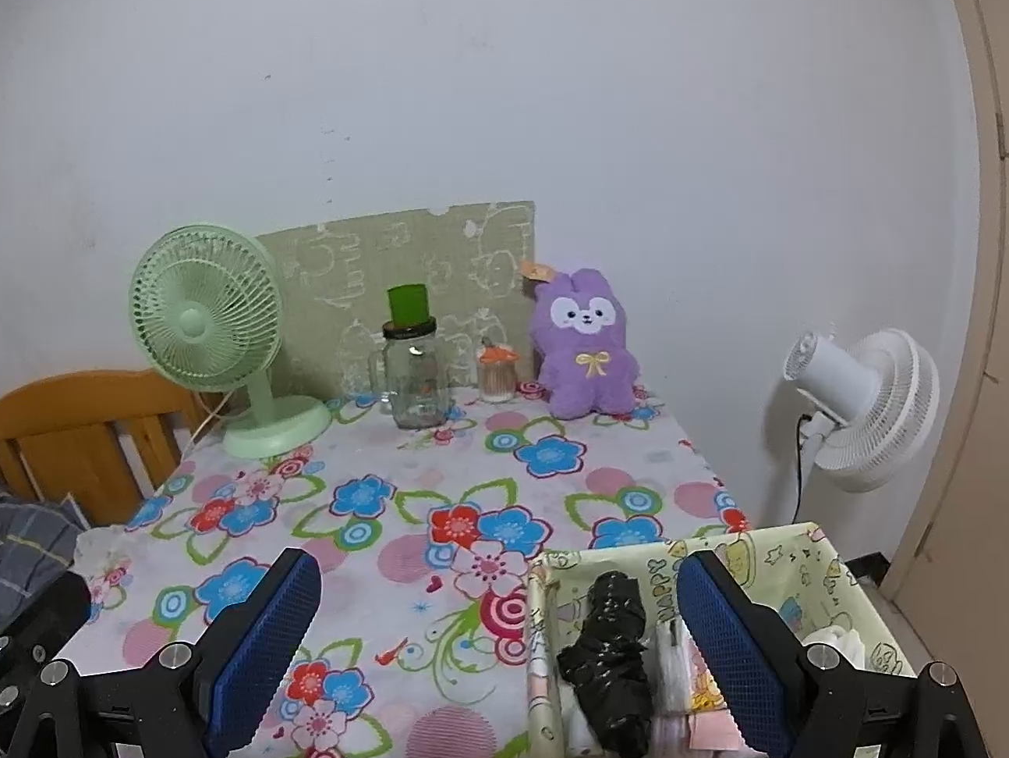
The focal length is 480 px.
From the white floor fan at [876, 393], how far is the purple plush bunny at [577, 326]?
Answer:
498 mm.
From this vantage point, how far off is the white floor fan at [876, 393]?
Answer:
583 mm.
Do you know how wide the purple plush bunny at [577, 326] is?
Answer:
117 mm.
How far from the camera would you say the purple plush bunny at [577, 326] is?
Answer:
626 mm.
Work out how far the pale yellow patterned box at [789, 570] is from the camera's viewpoint.
Answer:
273 mm.
